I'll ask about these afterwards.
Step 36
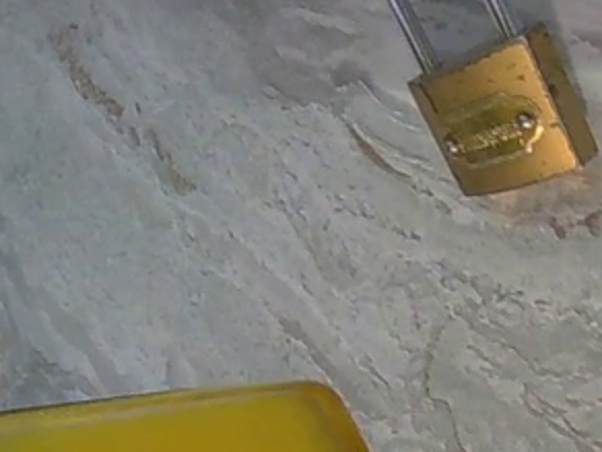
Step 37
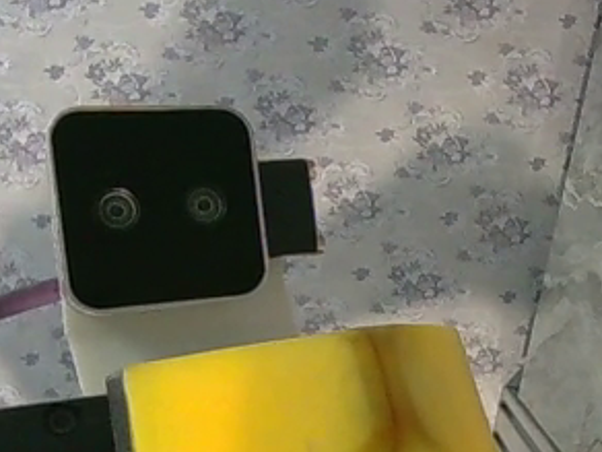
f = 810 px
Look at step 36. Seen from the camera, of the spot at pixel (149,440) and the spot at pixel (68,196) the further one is the spot at pixel (68,196).
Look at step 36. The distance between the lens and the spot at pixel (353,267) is 20.4 cm.
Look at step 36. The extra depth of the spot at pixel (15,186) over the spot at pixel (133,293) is 8.8 cm.
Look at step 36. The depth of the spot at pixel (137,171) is 29.5 cm.
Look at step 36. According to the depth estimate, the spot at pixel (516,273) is 16.3 cm from the camera.
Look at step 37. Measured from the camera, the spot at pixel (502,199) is 67.5 cm away.
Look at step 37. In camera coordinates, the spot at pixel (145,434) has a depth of 10.1 cm.
